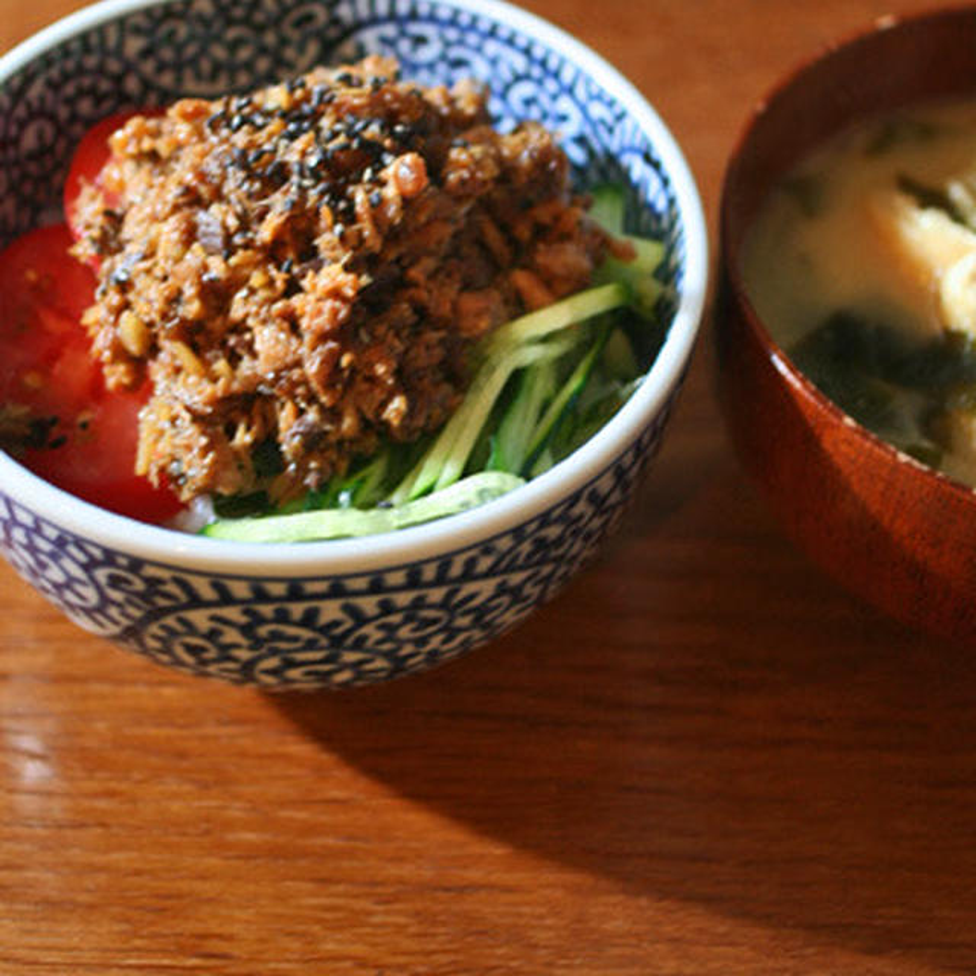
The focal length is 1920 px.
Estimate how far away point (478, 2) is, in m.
0.40
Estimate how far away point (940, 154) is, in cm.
41.8
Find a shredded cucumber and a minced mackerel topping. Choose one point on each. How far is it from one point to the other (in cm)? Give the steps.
Shredded cucumber: pixel (368, 517), depth ≈ 32.6 cm
Minced mackerel topping: pixel (314, 269), depth ≈ 33.4 cm
Gap in the image plane ≈ 4.4 cm
Depth gap = 33.4 - 32.6 = 0.8 cm
Total distance = sqrt(gap in the image plane^2 + depth gap^2) = sqrt(4.4^2 + 0.8^2) = 4.5 cm
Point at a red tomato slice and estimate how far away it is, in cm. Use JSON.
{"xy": [93, 159], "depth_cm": 38.8}
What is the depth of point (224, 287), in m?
0.34
